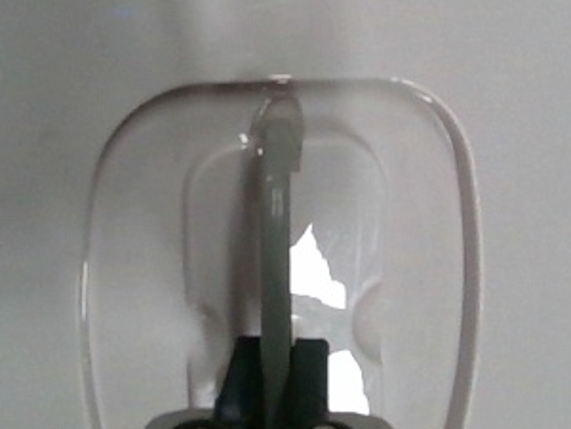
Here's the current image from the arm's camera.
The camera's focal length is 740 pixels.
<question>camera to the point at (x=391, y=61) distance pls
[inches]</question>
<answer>About 6.7 in.</answer>
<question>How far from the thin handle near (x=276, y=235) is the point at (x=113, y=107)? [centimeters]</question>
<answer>About 4.6 cm.</answer>
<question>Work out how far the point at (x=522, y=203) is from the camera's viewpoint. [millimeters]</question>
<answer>About 188 mm.</answer>
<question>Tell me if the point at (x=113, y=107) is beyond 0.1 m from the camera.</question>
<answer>Yep.</answer>
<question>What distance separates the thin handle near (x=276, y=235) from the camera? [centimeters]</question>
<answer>About 16.2 cm.</answer>
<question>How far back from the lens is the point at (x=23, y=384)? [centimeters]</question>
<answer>About 18.1 cm.</answer>
